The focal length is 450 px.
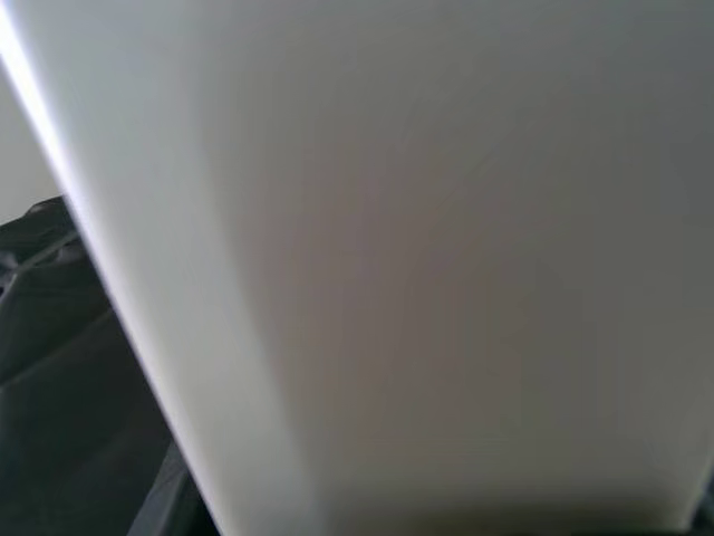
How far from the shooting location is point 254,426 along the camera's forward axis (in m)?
0.067

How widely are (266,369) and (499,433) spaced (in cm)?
3.8

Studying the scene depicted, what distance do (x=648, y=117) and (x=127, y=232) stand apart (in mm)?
65

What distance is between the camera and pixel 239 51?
49 millimetres

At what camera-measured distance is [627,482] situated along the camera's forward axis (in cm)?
7.2

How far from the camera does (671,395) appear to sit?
0.213ft

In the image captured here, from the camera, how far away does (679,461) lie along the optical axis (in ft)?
0.227

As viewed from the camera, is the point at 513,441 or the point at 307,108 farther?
the point at 513,441

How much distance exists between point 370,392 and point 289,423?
14mm

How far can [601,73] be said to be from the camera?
0.047m

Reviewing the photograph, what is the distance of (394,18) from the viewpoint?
0.045m

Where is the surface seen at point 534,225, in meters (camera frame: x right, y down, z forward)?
(0.021, -0.005, 0.055)

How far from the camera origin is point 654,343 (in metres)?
0.061

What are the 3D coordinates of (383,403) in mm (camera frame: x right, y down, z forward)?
(4, 22, 70)

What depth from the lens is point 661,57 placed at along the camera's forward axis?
0.046 meters

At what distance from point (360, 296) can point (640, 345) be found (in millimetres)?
39

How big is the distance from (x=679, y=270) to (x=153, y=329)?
0.072m

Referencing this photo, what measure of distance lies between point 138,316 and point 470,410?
5.2 cm

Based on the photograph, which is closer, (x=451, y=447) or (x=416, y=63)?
(x=416, y=63)

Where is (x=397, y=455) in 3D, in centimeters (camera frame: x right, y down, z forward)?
(0.7, 3.2, 7.6)

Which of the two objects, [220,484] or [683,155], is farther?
[220,484]
